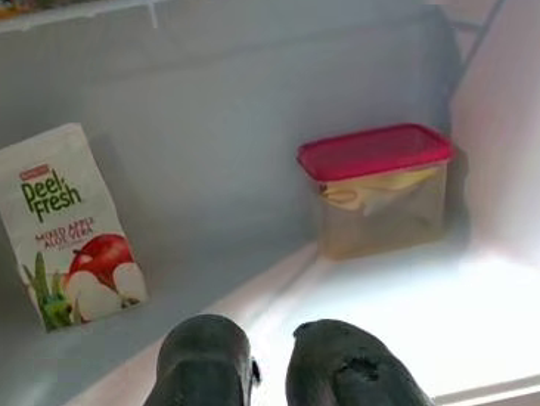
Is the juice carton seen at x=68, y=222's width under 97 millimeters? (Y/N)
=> Y.
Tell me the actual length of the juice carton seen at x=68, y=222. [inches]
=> 4.9 inches.
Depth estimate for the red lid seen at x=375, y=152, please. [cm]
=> 41.7 centimeters.
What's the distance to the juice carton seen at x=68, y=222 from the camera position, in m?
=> 0.390 meters.
